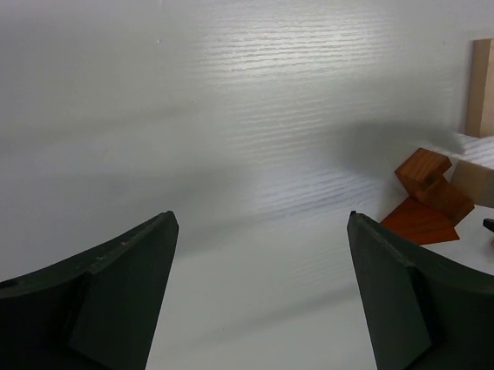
If you spun the picture half a turn, which of the pale wood block at 492,57 or the reddish-brown block at 421,225 would sit lower in the frame? Return JSON. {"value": "the pale wood block"}
Would taping a card over the right half of the image leave the pale wood block at 492,57 mostly uncovered? Return JSON. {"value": "no"}
Which way should the reddish-brown block at 421,225 slide to reach the nearer side edge of the photo, right or left? Return JSON. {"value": "right"}
